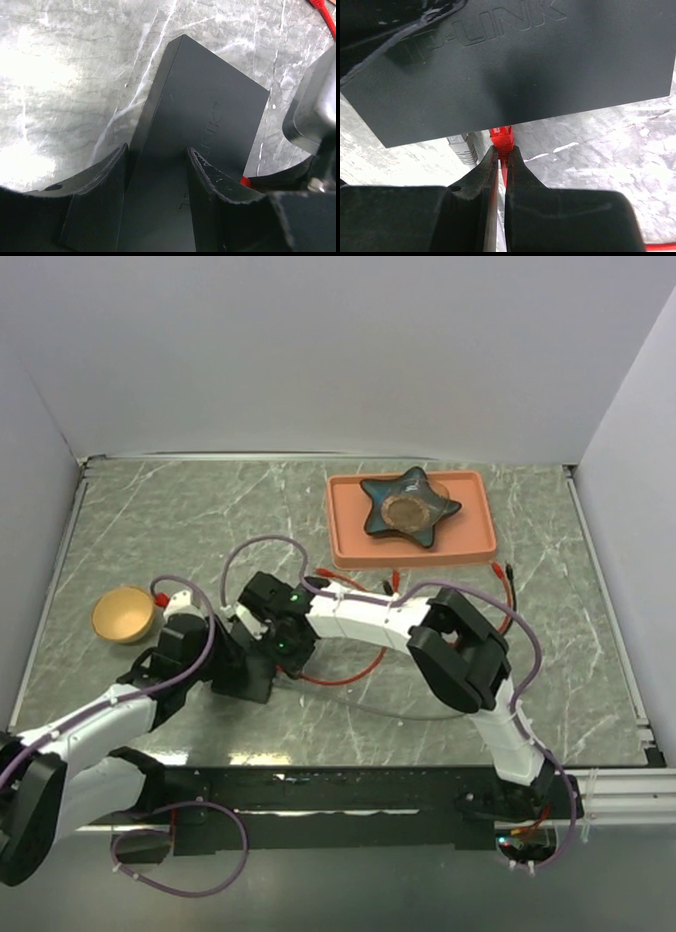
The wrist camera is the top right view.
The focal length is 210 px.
### For the grey plug @ x=461, y=148, what's the left/right correction for the gripper, in m?
Left: 0.028 meters.

